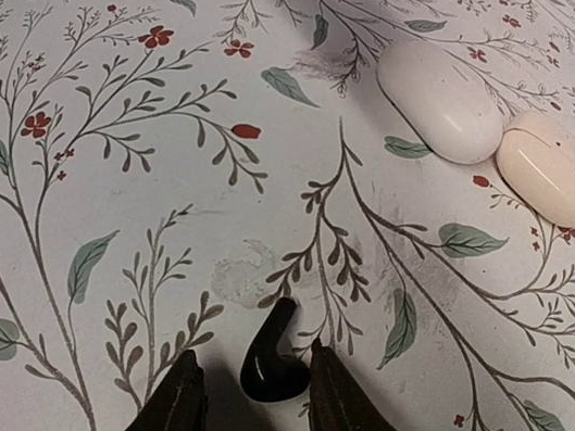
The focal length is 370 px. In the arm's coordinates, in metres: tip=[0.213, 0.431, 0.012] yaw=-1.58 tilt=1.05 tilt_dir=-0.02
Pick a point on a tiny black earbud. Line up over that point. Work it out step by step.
Tiny black earbud: at (273, 377)
Going straight down, the gripper lands at: (256, 364)
Offset right in the image ≈ 0.005 m
Offset up in the image ≈ -0.004 m
Image right, in the arm's axes = (cos(yaw), sin(yaw)) = (cos(-1.58), sin(-1.58)) = (-0.009, -1.000)
Image up, in the arm's axes = (-sin(yaw), cos(yaw)) = (1.000, -0.009)
Move = offset right × image right + offset up × image up = 0.005 × (-0.009, -1.000) + (-0.004) × (1.000, -0.009) = (-0.004, -0.005) m
New position = tip + move = (0.213, 0.431) + (-0.004, -0.005) = (0.209, 0.426) m
Length of the move = √((-0.004)² + (-0.005)²) = 0.006 m
Lined up already (within 0.02 m)? 0.006 < 0.02, so yes
